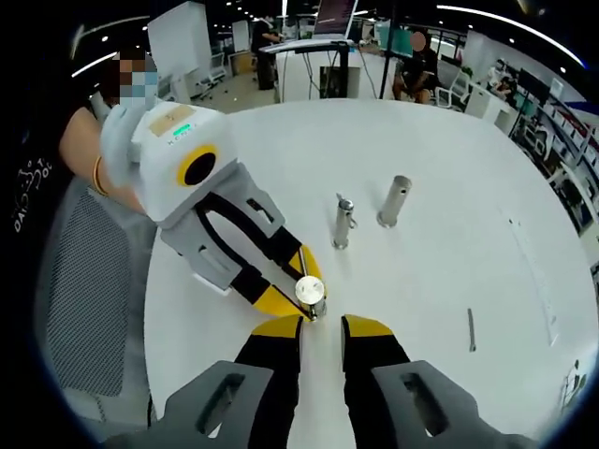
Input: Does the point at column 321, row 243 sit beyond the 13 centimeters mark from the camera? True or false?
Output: True.
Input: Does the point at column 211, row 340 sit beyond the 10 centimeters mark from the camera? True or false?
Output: True.
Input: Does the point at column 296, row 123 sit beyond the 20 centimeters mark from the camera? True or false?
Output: True.
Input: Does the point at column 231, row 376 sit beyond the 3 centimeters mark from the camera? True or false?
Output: True.
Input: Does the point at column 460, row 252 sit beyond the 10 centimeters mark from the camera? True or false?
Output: True.
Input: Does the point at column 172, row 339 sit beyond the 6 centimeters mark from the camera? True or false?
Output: True.
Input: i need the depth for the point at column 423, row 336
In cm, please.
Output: 15.4 centimeters.
